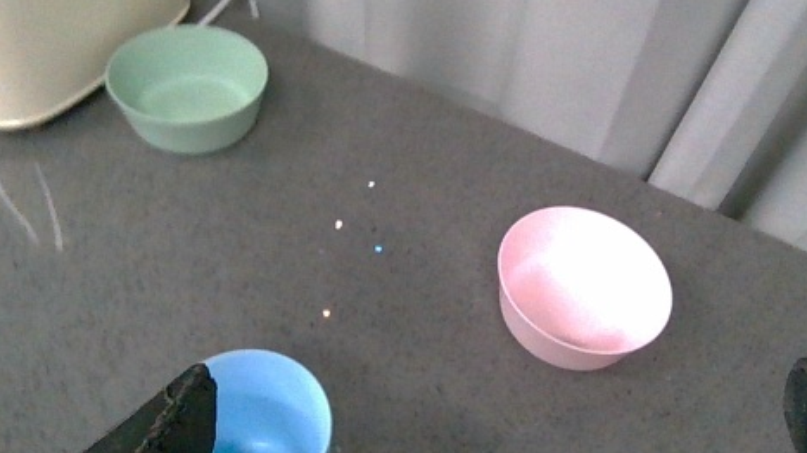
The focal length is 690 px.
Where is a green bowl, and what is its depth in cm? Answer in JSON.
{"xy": [185, 83], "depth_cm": 57.0}
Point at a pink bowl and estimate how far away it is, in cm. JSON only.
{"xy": [584, 287], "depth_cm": 50.0}
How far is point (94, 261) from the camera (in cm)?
45.4
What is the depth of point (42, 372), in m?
0.400
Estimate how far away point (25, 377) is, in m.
0.397
